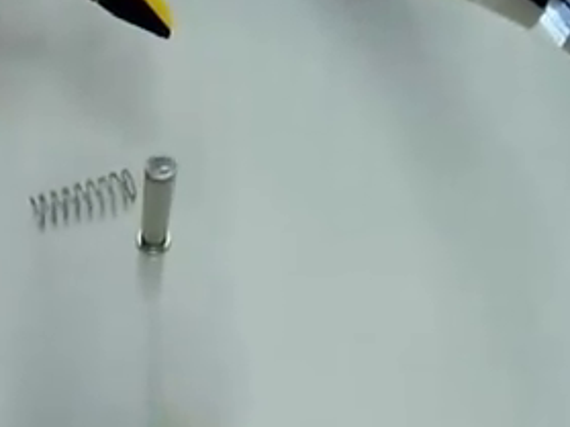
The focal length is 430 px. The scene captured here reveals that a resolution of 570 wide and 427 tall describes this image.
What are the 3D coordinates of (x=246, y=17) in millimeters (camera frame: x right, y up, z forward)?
(-23, 164, 338)

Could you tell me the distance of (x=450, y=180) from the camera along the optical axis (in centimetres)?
29.9

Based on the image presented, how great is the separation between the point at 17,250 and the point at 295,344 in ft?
0.46

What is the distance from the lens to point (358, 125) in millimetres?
296

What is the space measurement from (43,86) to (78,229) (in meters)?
0.11

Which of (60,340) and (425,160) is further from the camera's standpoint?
(425,160)

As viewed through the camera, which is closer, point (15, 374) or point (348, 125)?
point (15, 374)

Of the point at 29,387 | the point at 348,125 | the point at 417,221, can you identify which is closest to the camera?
the point at 29,387

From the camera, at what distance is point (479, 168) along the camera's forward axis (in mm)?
322

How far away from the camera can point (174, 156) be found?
0.23 metres

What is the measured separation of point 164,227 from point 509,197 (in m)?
0.27

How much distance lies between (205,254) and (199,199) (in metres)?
0.03

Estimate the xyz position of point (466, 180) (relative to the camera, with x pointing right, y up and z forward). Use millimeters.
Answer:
(139, 27, 307)

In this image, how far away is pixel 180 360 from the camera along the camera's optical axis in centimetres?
17.3

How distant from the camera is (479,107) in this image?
1.243 ft

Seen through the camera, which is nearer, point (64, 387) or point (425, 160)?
point (64, 387)

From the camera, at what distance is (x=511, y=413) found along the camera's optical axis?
216 millimetres

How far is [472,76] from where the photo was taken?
0.41 metres

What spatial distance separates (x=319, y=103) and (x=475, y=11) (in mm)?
439

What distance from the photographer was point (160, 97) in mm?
256

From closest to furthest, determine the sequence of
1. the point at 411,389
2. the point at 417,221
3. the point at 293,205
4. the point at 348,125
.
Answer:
the point at 411,389 < the point at 293,205 < the point at 417,221 < the point at 348,125

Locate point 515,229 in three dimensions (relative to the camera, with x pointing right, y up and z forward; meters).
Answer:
(0.180, -0.006, 0.300)

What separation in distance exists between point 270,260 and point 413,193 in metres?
0.12
